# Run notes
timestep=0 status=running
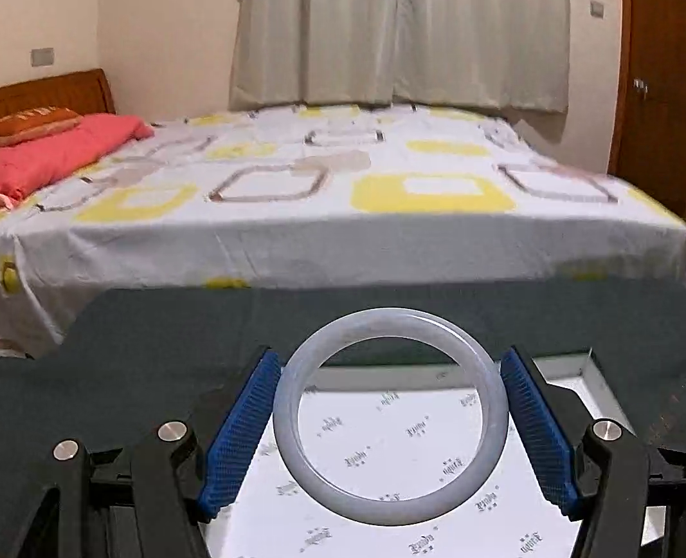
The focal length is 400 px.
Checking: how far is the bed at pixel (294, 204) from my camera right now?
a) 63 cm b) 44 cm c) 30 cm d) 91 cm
a) 63 cm
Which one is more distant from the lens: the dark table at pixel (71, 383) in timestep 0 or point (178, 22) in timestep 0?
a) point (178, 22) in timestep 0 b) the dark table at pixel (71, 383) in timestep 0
a) point (178, 22) in timestep 0
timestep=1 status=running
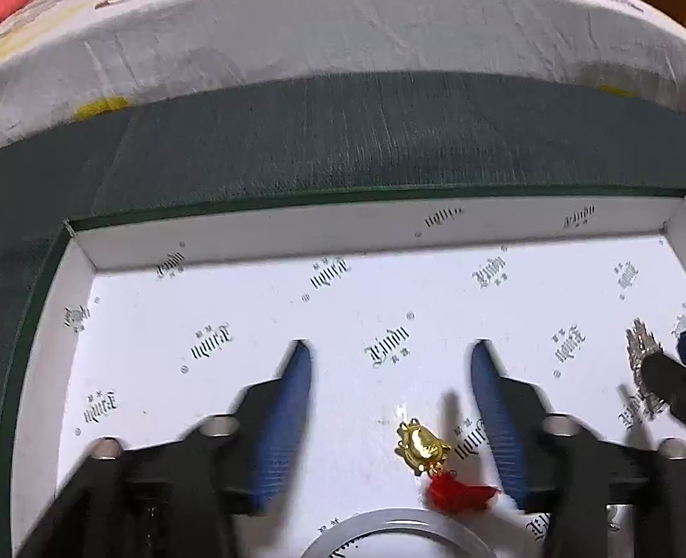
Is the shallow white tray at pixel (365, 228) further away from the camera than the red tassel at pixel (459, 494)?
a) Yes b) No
a) Yes
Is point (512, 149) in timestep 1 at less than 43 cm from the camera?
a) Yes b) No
a) Yes
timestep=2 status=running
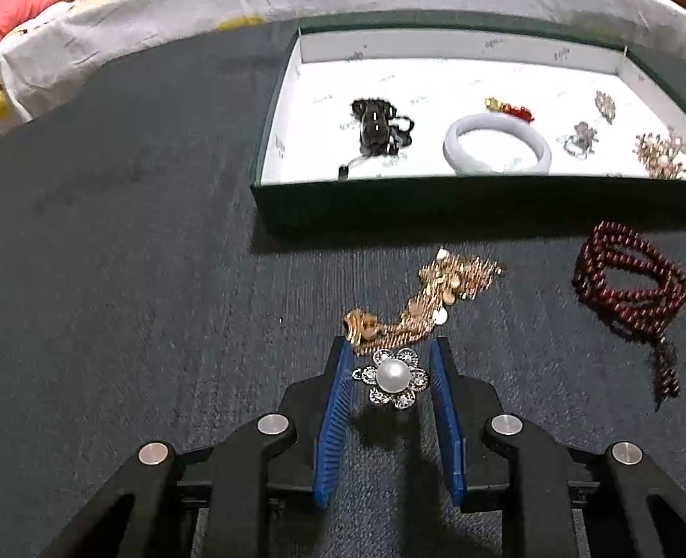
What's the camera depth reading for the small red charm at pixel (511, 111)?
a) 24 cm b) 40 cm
a) 24 cm
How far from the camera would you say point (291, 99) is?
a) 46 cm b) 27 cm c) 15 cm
b) 27 cm
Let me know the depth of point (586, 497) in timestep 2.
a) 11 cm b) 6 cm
b) 6 cm
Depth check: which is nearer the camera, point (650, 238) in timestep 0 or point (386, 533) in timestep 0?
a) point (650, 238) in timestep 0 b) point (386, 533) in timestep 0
b) point (386, 533) in timestep 0
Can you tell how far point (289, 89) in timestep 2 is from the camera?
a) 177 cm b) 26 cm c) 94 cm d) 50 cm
b) 26 cm
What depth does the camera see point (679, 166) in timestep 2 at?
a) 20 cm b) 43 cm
a) 20 cm
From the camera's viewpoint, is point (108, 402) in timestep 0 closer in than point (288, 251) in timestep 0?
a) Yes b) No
a) Yes
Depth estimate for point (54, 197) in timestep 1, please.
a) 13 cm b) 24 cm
b) 24 cm
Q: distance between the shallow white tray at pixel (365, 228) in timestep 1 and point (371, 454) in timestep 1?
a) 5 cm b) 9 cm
b) 9 cm
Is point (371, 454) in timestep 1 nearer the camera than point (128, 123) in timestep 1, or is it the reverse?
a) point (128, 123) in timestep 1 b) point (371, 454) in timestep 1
b) point (371, 454) in timestep 1
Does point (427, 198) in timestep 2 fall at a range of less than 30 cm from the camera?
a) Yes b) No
a) Yes
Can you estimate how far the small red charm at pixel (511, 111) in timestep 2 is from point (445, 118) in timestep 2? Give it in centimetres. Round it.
5 cm
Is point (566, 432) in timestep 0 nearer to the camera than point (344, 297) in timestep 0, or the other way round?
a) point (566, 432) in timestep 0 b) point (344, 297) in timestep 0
a) point (566, 432) in timestep 0
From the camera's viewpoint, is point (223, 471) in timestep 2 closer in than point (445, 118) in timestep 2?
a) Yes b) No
a) Yes
